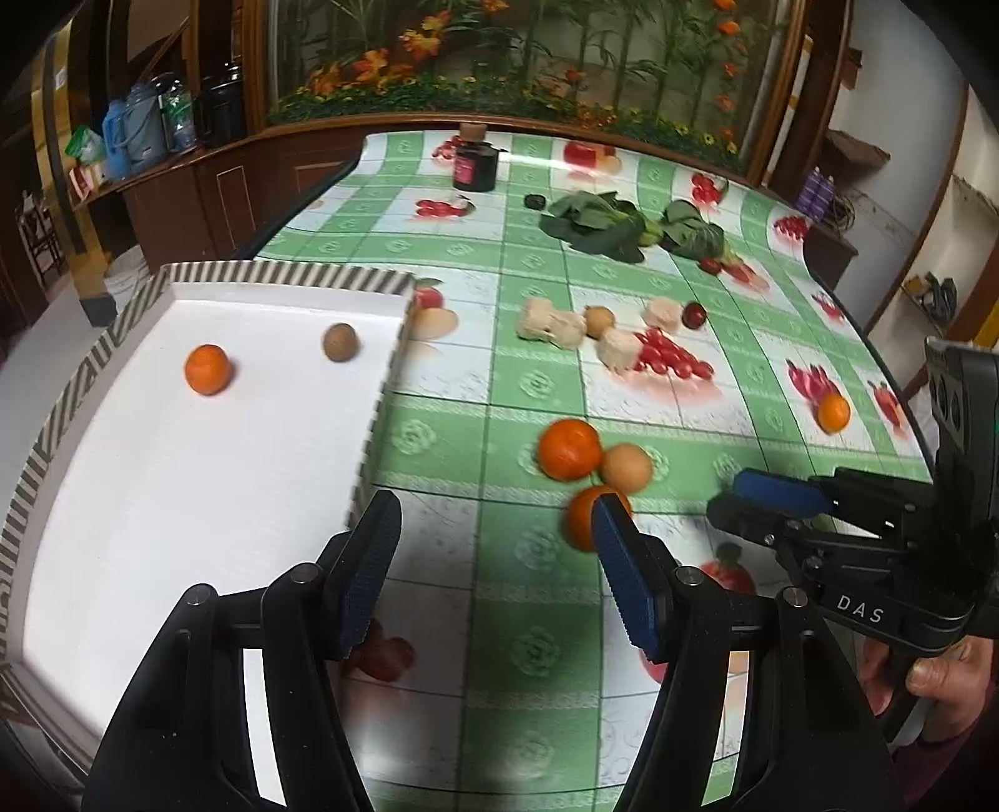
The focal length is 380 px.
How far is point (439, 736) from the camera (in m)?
0.11
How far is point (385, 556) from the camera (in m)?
0.10
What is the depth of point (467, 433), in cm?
20.9
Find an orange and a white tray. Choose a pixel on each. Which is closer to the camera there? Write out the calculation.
Orange: pixel (570, 452), depth ≈ 18.1 cm
White tray: pixel (203, 486), depth ≈ 15.7 cm
Compare the depths: 15.7 < 18.1
Answer: white tray
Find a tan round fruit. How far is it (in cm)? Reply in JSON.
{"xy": [625, 466], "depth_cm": 18.0}
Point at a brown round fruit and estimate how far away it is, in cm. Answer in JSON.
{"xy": [341, 345], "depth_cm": 21.6}
